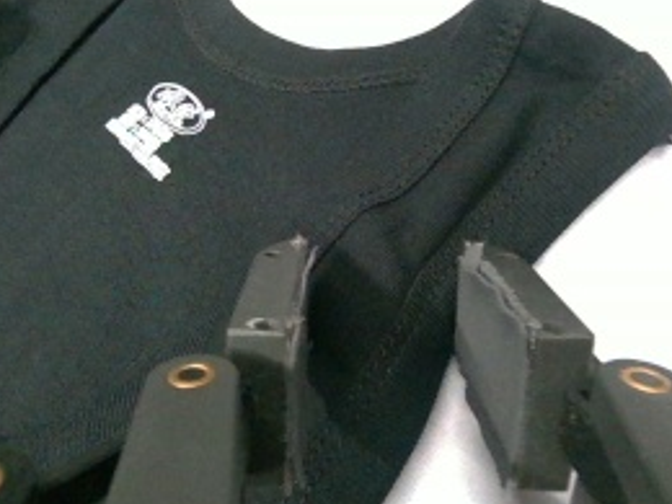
<question>In this picture, how far from the camera is pixel (650, 148)? Tell me briefly.</question>
<answer>Close to 0.113 m.</answer>
<question>In this picture, how far from the camera is pixel (432, 11)? Tell me briefly.</question>
<answer>Close to 0.144 m.</answer>
<question>In this picture, how far from the camera is pixel (226, 89)? Tell me briefly.</question>
<answer>Close to 0.149 m.</answer>
<question>In this picture, how far from the camera is pixel (34, 412)? Tell me briefly.</question>
<answer>Close to 0.116 m.</answer>
<question>In this picture, how far from the camera is pixel (96, 352)? Tell me briefly.</question>
<answer>Close to 0.127 m.</answer>
<question>In this picture, how far from the camera is pixel (285, 461)? Tell me briefly.</question>
<answer>Close to 0.075 m.</answer>
<question>Is pixel (345, 430) at less than 0.2 m from the camera?</question>
<answer>Yes.</answer>
